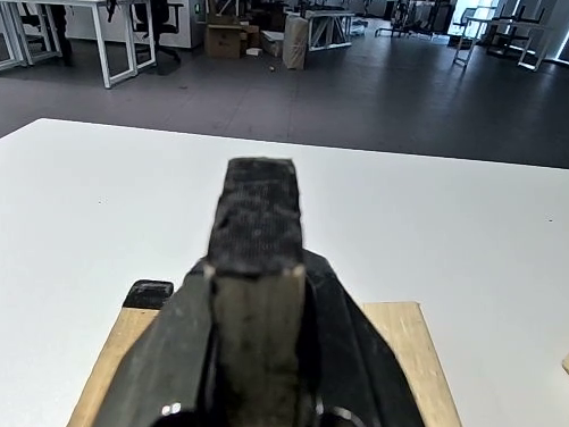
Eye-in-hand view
Measured from the camera, the spot at column 448, row 416 is 5 inches away.
The camera is separated from the spot at column 3, row 312 by 7 inches.
For the spot at column 93, row 130 versus the spot at column 185, row 289, the deeper object is the spot at column 93, row 130.
The distance of the spot at column 513, row 333 from the spot at column 93, row 130 is about 15 inches.
By my estimate, the spot at column 450, row 223 is 11 inches from the camera.
In camera coordinates, the spot at column 383, row 242 has a depth of 10 inches.
